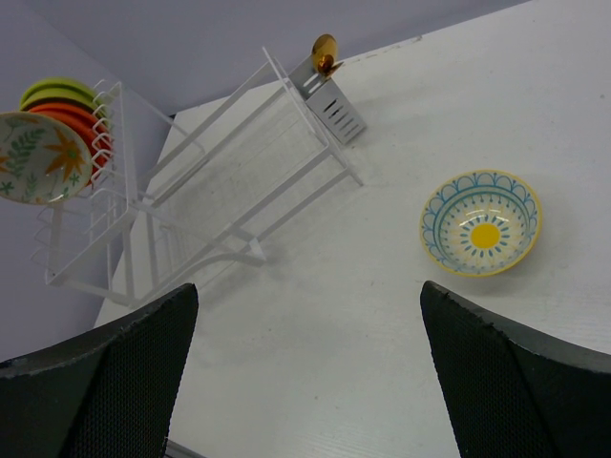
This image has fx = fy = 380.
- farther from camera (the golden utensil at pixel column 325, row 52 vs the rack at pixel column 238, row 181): rack
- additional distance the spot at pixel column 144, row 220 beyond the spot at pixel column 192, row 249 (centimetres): 13.3
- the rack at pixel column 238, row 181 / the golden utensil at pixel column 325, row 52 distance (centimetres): 34.1
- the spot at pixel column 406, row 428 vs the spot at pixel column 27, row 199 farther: spot at pixel column 27, row 199
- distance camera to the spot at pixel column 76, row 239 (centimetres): 81.9
